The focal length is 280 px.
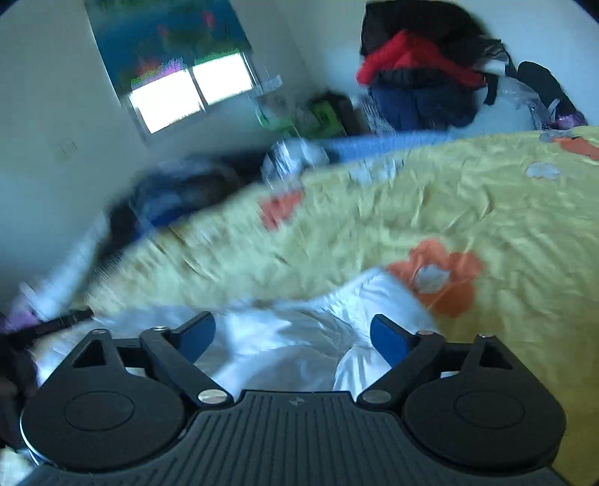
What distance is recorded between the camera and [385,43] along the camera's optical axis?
110.8 cm

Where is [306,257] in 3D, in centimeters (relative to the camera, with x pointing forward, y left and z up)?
(33.8, -1.1, -0.9)

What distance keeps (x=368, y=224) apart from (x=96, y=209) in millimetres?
1959

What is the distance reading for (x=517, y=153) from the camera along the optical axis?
0.33m

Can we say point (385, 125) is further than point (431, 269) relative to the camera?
Yes

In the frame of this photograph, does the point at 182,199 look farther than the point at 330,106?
No

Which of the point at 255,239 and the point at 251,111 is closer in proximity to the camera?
the point at 255,239

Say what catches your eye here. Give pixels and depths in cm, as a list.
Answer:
- bedspread (468,194): 30.0 cm

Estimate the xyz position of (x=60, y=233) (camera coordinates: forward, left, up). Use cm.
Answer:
(143.1, 165.8, 11.6)

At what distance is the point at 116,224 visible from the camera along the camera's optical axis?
0.85 metres

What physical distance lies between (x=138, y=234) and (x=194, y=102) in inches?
62.90

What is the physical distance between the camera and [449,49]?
94.0 centimetres

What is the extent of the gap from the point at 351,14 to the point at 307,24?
20.32 inches

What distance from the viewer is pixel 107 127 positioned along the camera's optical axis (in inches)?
58.77

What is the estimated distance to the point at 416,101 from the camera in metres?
1.06

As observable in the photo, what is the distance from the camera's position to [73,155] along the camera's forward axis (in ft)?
4.55

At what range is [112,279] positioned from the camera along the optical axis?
62.4 cm

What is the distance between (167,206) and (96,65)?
5.969 ft
